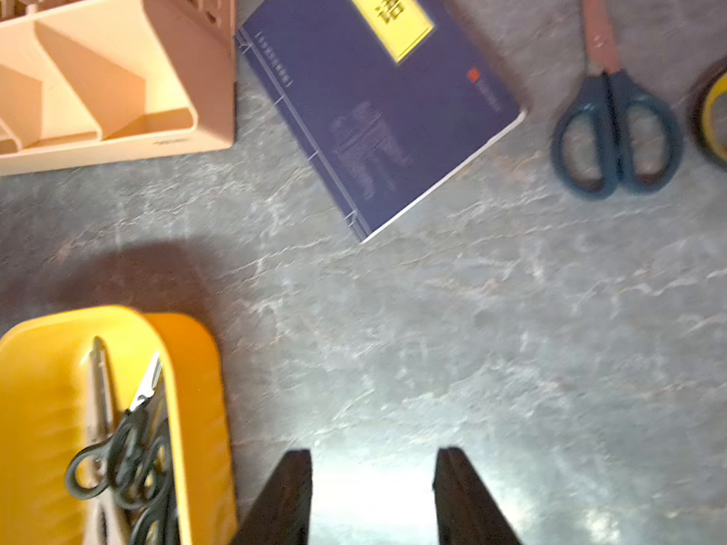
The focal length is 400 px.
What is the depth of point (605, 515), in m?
0.232
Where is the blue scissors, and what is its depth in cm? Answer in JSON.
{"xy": [613, 94], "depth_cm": 23.4}
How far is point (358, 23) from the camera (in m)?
0.278
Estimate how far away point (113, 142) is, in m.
0.283
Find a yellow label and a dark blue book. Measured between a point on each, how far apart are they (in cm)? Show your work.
Yellow label: pixel (392, 12), depth ~ 27.0 cm
Dark blue book: pixel (392, 99), depth ~ 26.9 cm
Offset in the image plane ~ 5.5 cm
Depth offset = 27.0 - 26.9 = 0.1 cm
Straight-line distance = sqrt(offset in the image plane**2 + depth offset**2) = sqrt(5.5**2 + 0.1**2) = 5.5 cm
